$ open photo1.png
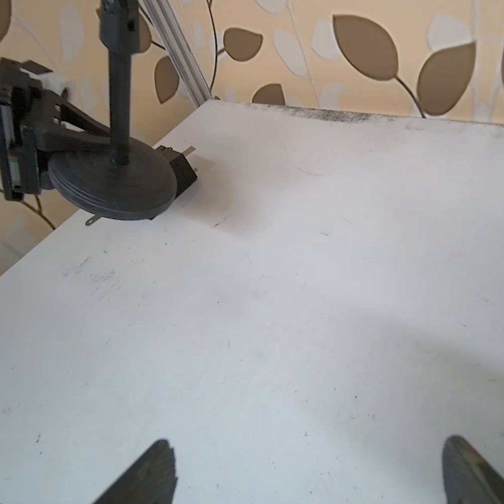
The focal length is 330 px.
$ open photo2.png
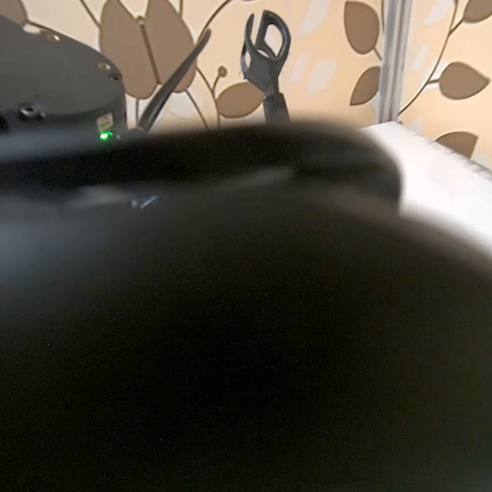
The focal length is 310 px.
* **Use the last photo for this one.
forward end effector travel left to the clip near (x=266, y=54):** 254mm
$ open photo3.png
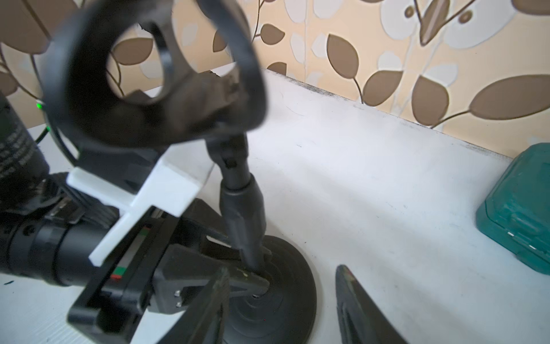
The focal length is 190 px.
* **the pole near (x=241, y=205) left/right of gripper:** Left
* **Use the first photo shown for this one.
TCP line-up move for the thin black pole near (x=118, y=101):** 165mm left / 80mm up
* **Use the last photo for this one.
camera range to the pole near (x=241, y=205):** 105mm
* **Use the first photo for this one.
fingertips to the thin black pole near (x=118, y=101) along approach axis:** 260mm
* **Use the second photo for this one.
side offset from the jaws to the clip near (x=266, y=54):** 15mm left
